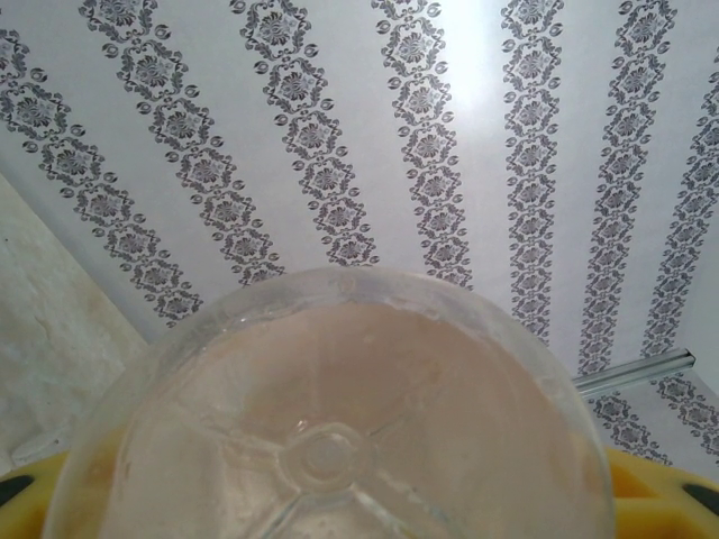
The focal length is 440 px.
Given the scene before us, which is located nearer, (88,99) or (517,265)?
(88,99)

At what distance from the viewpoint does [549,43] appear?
50.0 centimetres

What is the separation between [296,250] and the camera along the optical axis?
62.4 cm

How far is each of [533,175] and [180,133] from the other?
1.508 ft

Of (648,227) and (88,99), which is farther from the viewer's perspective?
(648,227)

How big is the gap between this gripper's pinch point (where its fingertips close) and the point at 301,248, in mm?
539

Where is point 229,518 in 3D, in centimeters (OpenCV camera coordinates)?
(-1.9, 3.7, 6.7)

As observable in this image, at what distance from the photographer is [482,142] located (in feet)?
1.851

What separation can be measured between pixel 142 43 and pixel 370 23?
23.0 centimetres

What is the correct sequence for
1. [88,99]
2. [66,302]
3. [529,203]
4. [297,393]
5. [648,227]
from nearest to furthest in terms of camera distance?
[297,393], [88,99], [66,302], [529,203], [648,227]

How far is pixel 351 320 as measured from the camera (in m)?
0.093

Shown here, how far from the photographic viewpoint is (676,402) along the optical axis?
34.91 inches

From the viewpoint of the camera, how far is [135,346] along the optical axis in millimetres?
631

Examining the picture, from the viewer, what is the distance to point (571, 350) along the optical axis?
0.886 m

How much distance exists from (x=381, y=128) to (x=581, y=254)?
415 millimetres

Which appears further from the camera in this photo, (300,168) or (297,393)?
(300,168)

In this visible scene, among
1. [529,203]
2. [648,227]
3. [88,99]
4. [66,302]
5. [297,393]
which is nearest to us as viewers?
[297,393]

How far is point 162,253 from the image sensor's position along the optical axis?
58.9cm

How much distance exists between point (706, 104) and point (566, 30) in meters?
0.255

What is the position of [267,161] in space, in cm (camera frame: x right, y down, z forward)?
(-10.2, -13.5, 53.4)

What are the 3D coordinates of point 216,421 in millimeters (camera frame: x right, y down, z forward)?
(-25, 28, 82)

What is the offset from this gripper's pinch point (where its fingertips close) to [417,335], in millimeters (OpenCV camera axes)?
(13, -22, -4)

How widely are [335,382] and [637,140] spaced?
0.682 meters

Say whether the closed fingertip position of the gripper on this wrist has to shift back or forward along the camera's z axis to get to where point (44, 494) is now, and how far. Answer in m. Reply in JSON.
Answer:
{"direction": "back", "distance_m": 0.034}

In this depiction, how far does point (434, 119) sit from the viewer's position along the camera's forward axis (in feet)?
1.754

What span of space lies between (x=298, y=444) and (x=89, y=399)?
532mm

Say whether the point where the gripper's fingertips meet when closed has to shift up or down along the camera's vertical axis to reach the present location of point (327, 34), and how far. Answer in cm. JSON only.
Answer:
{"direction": "up", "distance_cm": 28.3}
